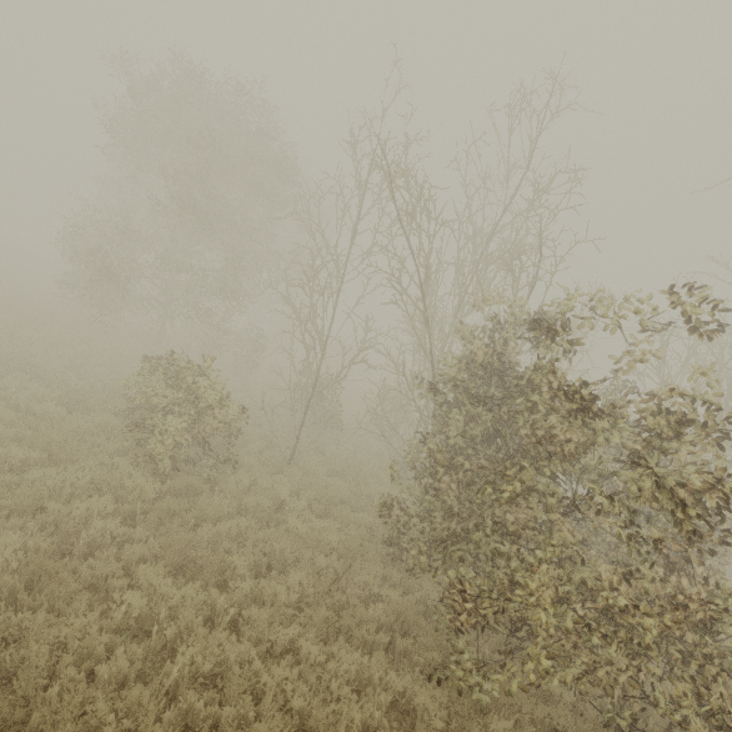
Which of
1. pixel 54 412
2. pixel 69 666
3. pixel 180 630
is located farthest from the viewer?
pixel 54 412

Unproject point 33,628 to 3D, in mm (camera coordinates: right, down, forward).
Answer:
(-4001, 3161, 4947)

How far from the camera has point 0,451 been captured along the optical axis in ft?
25.8

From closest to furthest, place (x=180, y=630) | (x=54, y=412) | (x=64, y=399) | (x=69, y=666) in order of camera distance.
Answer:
1. (x=69, y=666)
2. (x=180, y=630)
3. (x=54, y=412)
4. (x=64, y=399)

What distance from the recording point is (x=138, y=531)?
7281 mm

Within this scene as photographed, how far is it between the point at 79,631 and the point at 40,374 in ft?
34.7

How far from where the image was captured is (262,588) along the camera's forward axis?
660cm

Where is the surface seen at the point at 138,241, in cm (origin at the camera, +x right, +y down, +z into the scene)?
(-1101, -601, 1943)

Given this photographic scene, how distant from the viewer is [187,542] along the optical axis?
6966 millimetres

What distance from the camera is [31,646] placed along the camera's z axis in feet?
14.4

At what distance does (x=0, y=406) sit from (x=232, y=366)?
14040mm

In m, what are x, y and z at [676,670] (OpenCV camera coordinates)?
(4.23, 4.14, 5.44)

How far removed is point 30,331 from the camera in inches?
662

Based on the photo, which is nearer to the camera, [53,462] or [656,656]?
[656,656]

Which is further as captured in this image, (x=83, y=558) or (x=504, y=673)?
(x=83, y=558)

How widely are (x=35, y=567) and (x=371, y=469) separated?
10927 mm

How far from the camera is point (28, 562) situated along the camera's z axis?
19.9 feet

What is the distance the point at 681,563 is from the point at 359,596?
206 inches

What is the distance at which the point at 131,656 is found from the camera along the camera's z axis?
5.01 metres

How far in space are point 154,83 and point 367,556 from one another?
23131 mm

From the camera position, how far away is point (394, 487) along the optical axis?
1370 cm

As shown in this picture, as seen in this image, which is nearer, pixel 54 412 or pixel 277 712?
pixel 277 712

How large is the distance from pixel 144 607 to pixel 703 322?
8.14 metres
